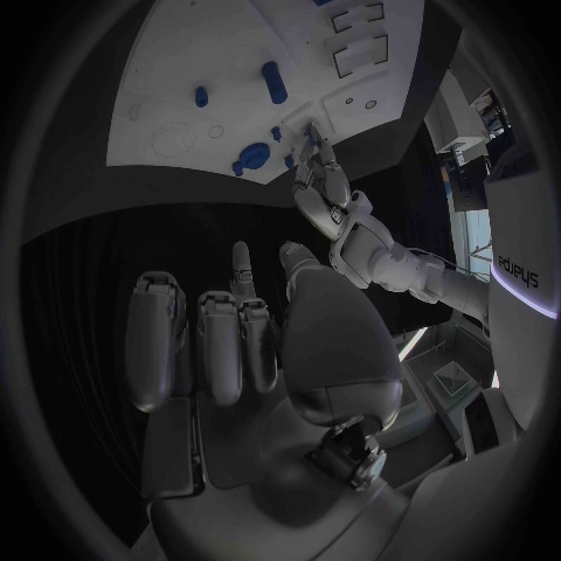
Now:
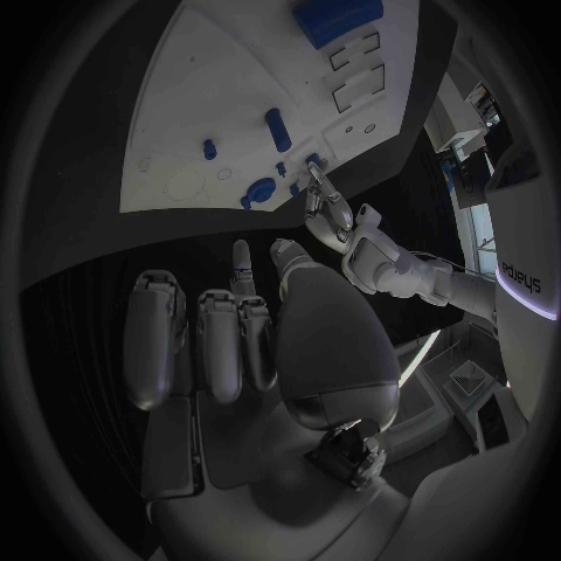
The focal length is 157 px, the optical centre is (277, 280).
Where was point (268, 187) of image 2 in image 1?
[261, 153]
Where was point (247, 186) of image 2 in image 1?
[239, 149]
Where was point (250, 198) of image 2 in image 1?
[242, 163]
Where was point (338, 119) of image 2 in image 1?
[338, 88]
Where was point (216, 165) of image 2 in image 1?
[208, 119]
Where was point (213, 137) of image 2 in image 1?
[206, 84]
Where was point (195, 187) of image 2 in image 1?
[185, 143]
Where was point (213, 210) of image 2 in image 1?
[203, 174]
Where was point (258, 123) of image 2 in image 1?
[255, 75]
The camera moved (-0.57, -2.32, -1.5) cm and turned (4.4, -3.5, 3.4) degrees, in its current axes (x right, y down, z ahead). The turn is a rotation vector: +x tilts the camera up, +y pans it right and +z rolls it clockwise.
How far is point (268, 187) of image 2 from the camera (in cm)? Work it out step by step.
Match in image 1: (261, 153)
Lens distortion: too large to triangulate
Depth by eye: about 28.6 cm
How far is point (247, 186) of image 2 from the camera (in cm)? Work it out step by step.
Match in image 1: (239, 149)
Lens distortion: too large to triangulate
Depth by eye: about 27.7 cm
